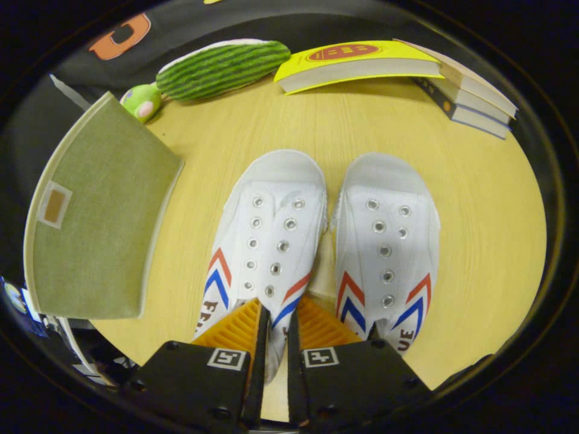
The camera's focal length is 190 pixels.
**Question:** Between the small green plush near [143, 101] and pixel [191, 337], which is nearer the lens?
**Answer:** Pixel [191, 337].

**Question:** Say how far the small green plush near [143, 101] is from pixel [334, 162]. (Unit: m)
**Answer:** It comes to 0.488 m.

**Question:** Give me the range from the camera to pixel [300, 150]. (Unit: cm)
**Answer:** 21.1 cm, roughly.

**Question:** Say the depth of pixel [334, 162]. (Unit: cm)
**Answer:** About 19.7 cm from the camera.

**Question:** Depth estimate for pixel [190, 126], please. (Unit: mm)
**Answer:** Around 287 mm.

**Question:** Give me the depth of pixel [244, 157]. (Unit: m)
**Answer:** It's 0.227 m away.

